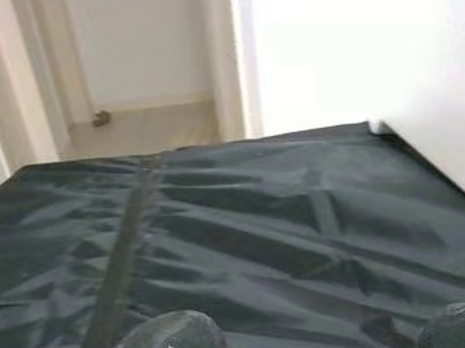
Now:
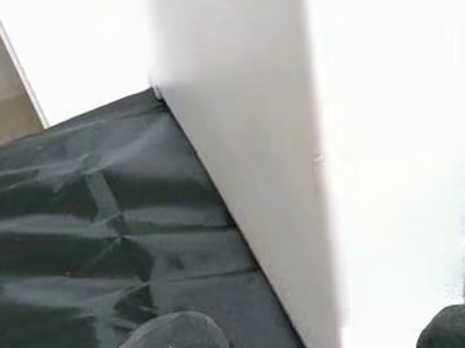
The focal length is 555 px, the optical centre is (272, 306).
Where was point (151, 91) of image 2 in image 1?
[366, 125]
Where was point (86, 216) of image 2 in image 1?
[307, 229]
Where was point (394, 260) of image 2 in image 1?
out of view
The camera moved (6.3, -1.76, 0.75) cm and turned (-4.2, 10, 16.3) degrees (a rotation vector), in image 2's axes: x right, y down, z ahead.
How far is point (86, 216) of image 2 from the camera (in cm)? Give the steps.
In image 1: (307, 229)
Lens distortion: small
Without the rotation = (307, 229) rotated by (4.2, -10, -16.3) degrees = (181, 194)
Disparity in x = 181 - 86 = 95 px
Pixels from centre = 181 - 272 = -91 px
Depth = (focal length · move right - pixels from centre · move ahead) / disparity = (555 · 6.3 - (-91) · 0.75) / 95 = (3496.5 - (-68.25)) / 95 = 3564.75 / 95 = 37.5 cm
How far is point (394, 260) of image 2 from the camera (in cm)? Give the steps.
In image 1: out of view, so can't triangulate
Depth by eye ≈ 15.5 cm
